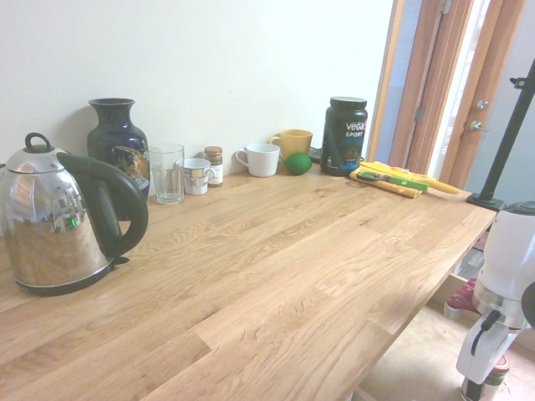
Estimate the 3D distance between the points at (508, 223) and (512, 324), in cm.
15.0
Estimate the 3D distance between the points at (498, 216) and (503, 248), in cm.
4.6
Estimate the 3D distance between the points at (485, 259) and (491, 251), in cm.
2.0
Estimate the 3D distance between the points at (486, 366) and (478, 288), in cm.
10.8
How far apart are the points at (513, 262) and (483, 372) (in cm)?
15.9
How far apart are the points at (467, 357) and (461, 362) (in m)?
0.015
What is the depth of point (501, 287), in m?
0.465
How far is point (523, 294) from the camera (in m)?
0.451
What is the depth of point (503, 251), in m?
0.451
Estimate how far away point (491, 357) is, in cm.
46.0
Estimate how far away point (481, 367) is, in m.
0.456
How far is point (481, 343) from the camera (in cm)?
45.6
